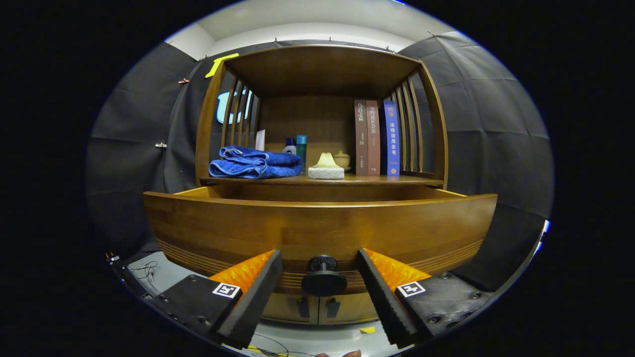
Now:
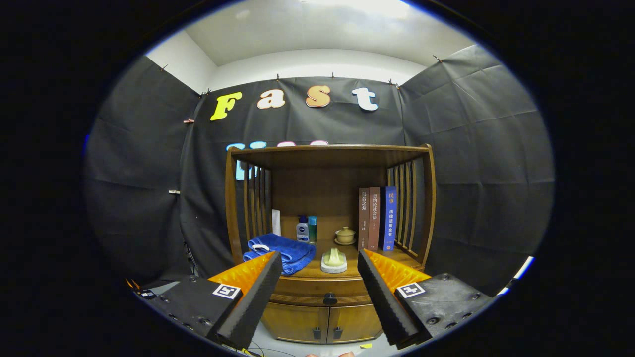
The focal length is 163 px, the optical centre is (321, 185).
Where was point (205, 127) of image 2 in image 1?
[199, 84]
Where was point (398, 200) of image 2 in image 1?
[399, 120]
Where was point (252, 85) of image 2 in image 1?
[249, 47]
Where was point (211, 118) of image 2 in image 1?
[206, 75]
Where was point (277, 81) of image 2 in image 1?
[274, 43]
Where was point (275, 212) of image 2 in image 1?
[259, 134]
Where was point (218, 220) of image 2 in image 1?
hidden
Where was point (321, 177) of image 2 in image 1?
[313, 103]
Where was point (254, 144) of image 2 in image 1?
hidden
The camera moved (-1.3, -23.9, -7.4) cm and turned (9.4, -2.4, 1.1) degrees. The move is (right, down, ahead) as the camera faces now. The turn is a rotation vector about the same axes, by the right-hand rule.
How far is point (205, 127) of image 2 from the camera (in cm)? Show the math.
Same point in image 1: (199, 84)
Lens distortion: too large to triangulate
Depth by eye: about 102.3 cm
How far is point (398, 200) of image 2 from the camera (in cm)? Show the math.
Same point in image 1: (399, 120)
Lens distortion: too large to triangulate
Depth by eye: about 58.8 cm
